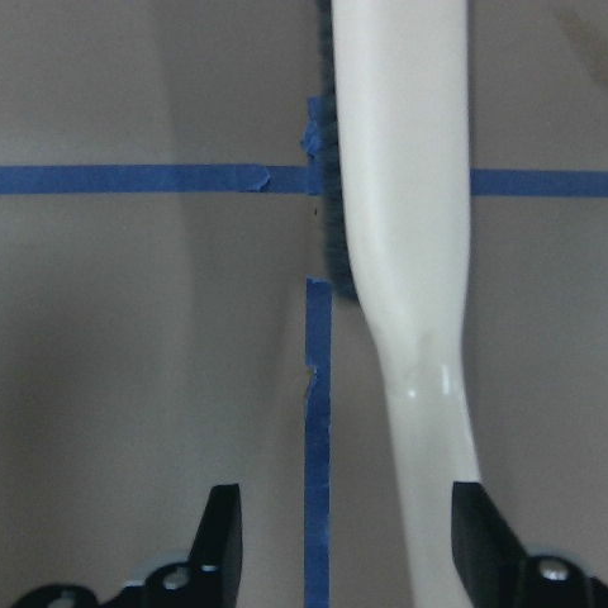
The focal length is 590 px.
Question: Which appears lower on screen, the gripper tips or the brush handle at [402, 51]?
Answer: the gripper tips

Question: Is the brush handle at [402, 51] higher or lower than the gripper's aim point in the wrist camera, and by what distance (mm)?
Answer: 130 mm up

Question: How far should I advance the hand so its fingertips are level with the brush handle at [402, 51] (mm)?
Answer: 28 mm

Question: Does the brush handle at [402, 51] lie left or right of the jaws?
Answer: right

